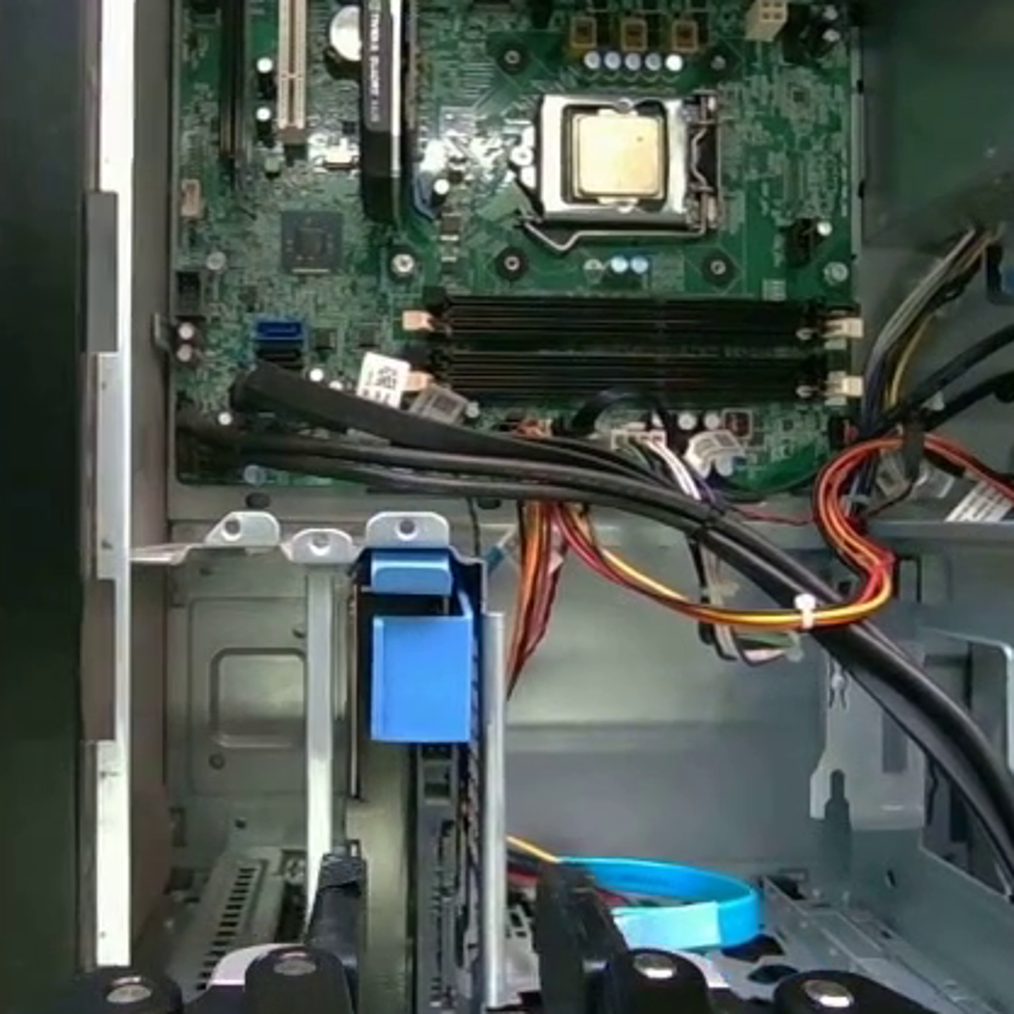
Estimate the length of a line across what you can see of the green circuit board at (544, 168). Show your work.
True size ≈ 24.4 cm
Edges: (178, 168), (852, 168)
Apparent size = 852 - 178 = 674 px
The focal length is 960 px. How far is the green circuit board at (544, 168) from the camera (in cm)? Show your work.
Depth = focal length · true size / apparent size = 960 · 24.4 / 674 = 34.8 cm
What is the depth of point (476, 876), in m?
0.209
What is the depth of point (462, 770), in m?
0.206
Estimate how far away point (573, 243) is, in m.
0.339
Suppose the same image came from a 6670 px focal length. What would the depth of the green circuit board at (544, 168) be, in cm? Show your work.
Depth = focal length · true size / apparent size = 6670 · 24.4 / 674 = 241.5 cm
